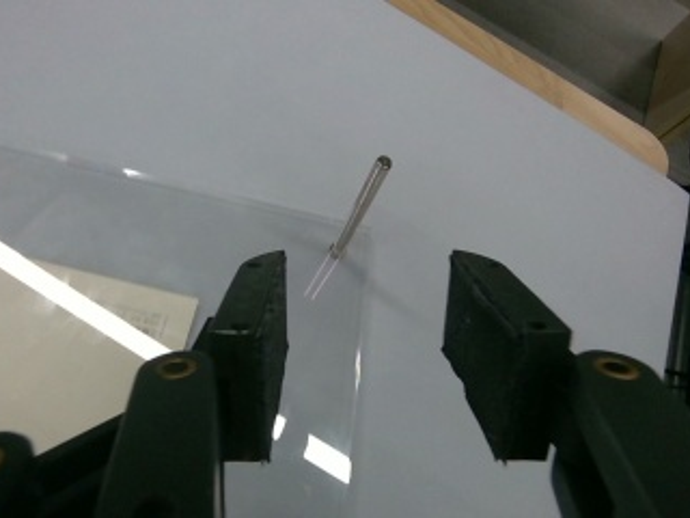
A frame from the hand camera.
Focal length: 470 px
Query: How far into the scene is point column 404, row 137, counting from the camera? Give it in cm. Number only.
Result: 26.6
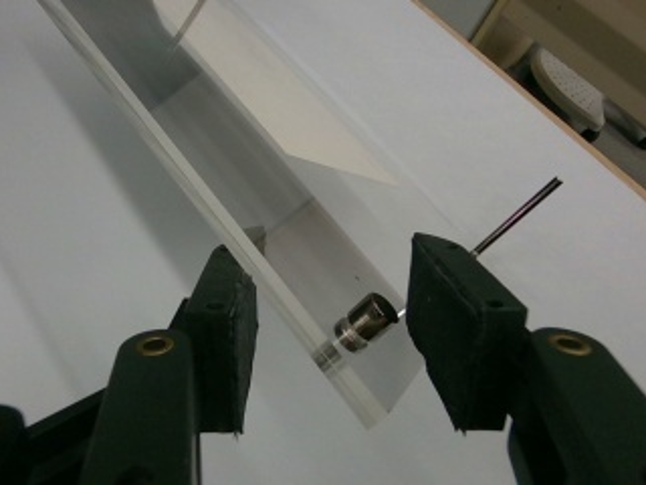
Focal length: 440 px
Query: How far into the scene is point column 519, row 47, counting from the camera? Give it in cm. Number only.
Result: 174.2
